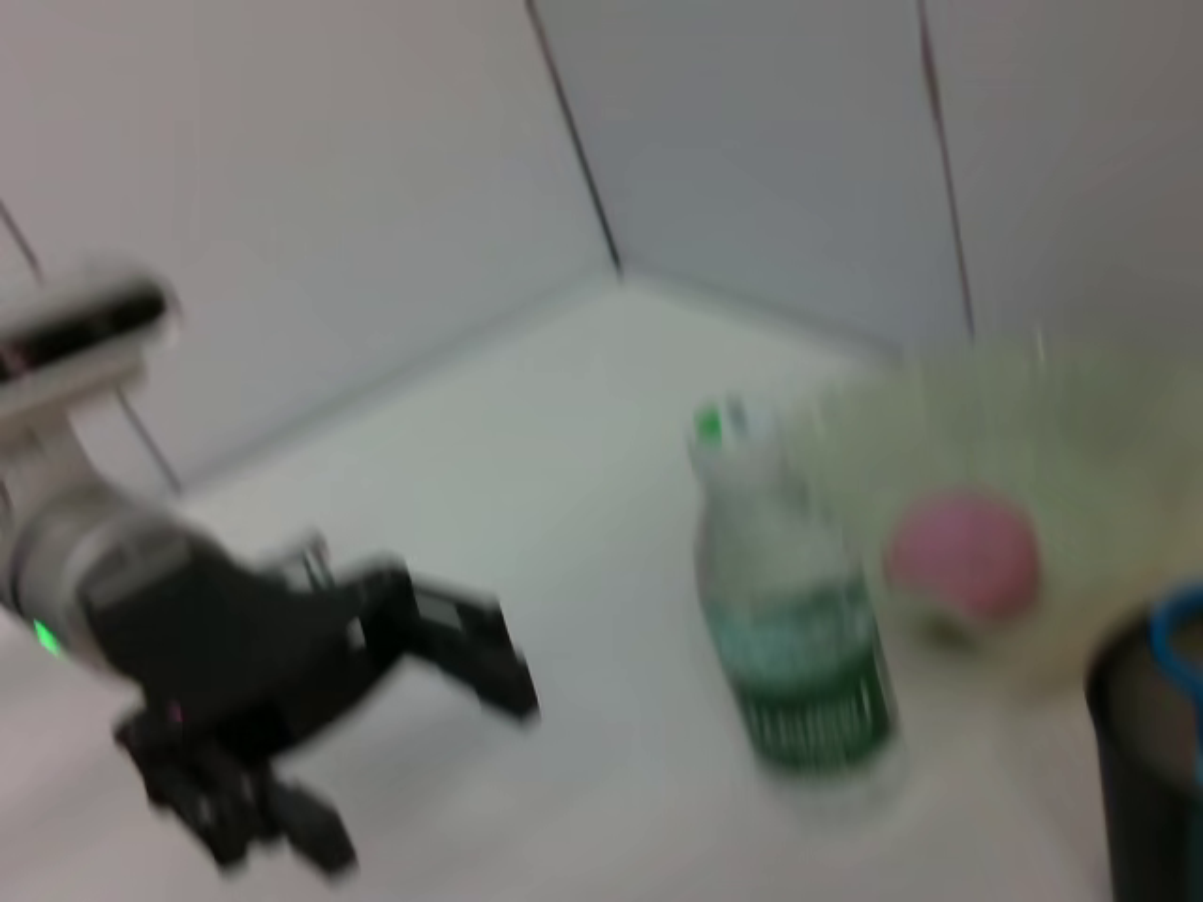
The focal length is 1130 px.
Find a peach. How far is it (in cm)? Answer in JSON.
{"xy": [959, 549], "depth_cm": 47.8}
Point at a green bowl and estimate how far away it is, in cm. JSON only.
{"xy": [1051, 433], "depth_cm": 57.2}
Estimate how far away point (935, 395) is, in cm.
59.7
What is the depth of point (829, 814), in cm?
44.0
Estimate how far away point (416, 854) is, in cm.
48.3
